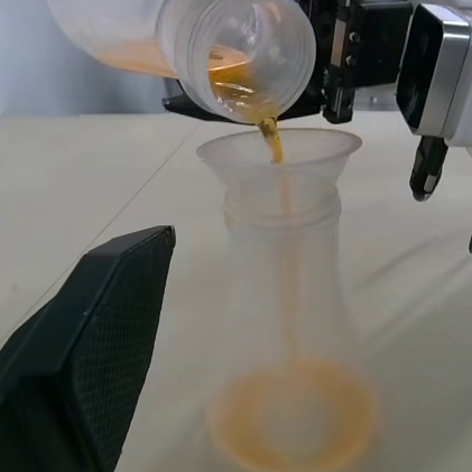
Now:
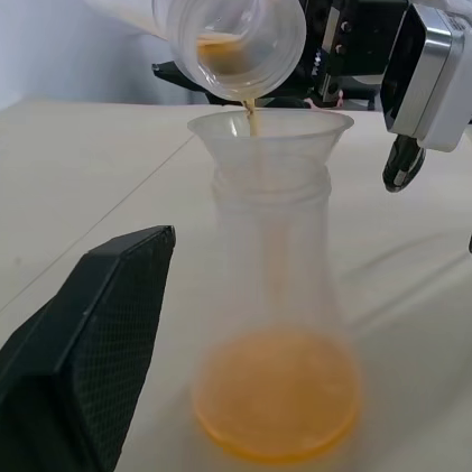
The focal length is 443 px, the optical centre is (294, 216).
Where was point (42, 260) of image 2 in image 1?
[40, 286]
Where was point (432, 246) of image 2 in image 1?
[430, 248]
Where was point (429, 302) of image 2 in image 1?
[434, 306]
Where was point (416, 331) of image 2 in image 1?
[424, 337]
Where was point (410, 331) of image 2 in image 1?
[419, 337]
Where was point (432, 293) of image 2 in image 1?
[435, 297]
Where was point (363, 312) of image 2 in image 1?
[371, 321]
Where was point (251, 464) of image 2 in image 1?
out of view
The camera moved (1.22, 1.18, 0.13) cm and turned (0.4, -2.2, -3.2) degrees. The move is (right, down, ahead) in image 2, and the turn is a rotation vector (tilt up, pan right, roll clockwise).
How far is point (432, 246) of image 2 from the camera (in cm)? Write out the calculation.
Same point in image 1: (430, 248)
Lens distortion: small
With the camera's turn undone = (430, 248) rotated by (-0.4, 2.2, 3.2) degrees = (447, 260)
Shift in x = 447 - 432 = 15 px
Pixels from centre = 447 - 294 = 153 px
Depth = (focal length * move right - pixels from centre * move ahead) / shift = (443 * 1.22 - 153 * 0.13) / 15 = (540.46 - 19.89) / 15 = 520.57 / 15 = 34.7 cm
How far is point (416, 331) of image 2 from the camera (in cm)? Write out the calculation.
Same point in image 1: (424, 337)
Lens distortion: small
With the camera's turn undone = (424, 337) rotated by (-0.4, 2.2, 3.2) degrees = (436, 349)
Shift in x = 436 - 416 = 20 px
Pixels from centre = 436 - 294 = 142 px
Depth = (focal length * move right - pixels from centre * move ahead) / shift = (443 * 1.22 - 142 * 0.13) / 20 = (540.46 - 18.46) / 20 = 522 / 20 = 26.1 cm
